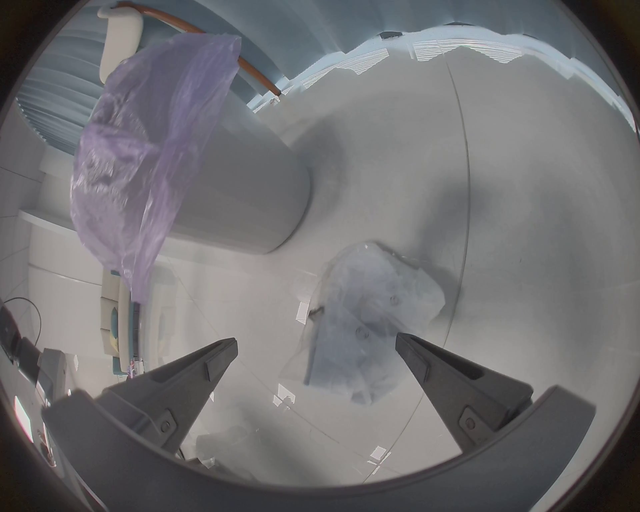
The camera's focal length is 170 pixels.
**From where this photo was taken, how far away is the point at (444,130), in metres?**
Roughly 0.144 m.

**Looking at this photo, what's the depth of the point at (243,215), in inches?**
Close to 6.7 in.

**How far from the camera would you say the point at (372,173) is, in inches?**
It's 7.5 in away.

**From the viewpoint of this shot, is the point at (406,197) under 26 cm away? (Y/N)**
Y

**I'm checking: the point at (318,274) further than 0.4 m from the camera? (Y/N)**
N

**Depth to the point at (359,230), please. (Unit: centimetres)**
The point at (359,230) sits about 18.6 cm away.

